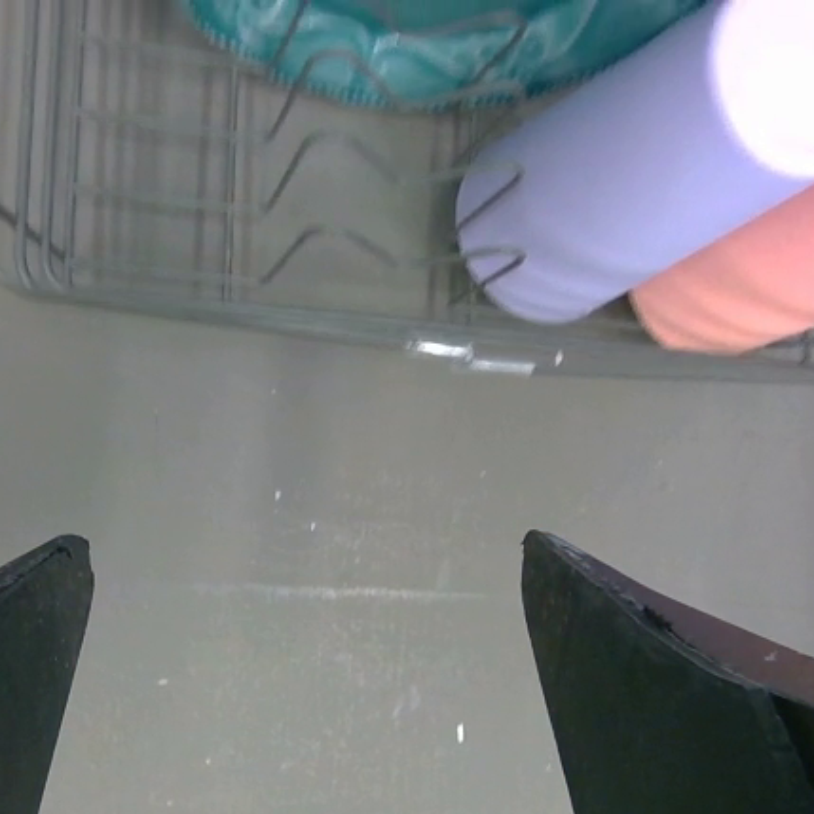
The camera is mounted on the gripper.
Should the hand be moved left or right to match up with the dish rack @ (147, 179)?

Left.

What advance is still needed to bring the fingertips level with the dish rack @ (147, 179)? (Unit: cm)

Approx. 21.0 centimeters.

